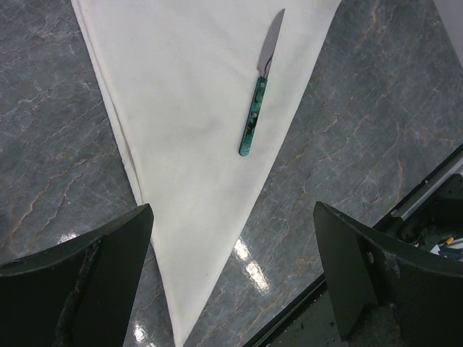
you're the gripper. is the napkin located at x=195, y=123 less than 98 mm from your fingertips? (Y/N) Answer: N
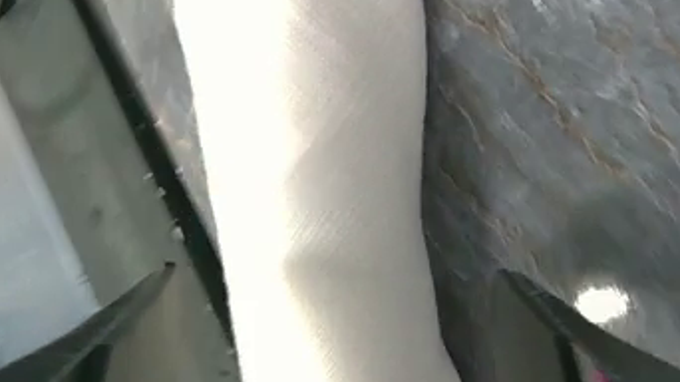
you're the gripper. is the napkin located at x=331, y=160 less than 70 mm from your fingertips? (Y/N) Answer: Y
